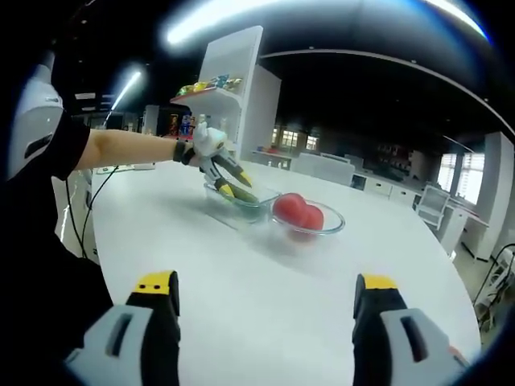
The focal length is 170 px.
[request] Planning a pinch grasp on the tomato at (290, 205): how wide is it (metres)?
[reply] 0.058
